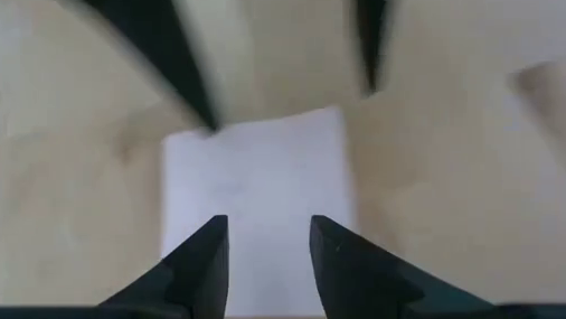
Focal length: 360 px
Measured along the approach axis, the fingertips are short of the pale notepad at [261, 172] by 0.042 meters.
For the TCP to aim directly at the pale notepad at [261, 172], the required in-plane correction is 0.001 meters left and 0.004 meters up.
